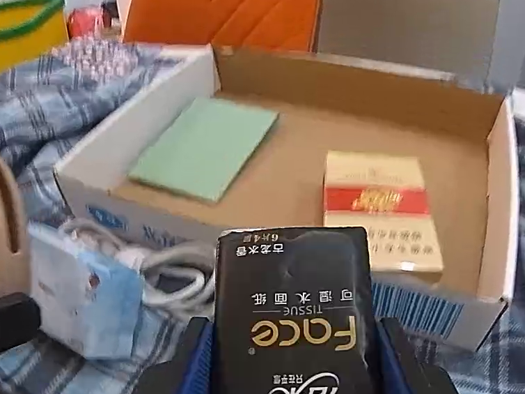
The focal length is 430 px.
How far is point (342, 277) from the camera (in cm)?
12.2
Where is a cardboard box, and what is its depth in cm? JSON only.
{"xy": [331, 104], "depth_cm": 32.6}
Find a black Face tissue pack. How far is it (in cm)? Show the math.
Location: (296, 358)
Opposite edges: (215, 338), (375, 327)
Apparent span = √((375 − 215)² + (338 − 327)²) = 160 px
Actual span ≈ 4.4 cm
Depth = focal length × actual span / apparent span = 430 × 4.4 / 160 = 11.8 cm
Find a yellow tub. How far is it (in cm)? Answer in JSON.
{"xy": [14, 31], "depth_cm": 35.1}
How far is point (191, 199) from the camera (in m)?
0.258
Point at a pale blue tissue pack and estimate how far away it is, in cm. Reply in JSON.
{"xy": [87, 296], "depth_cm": 16.6}
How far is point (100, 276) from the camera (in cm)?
16.6
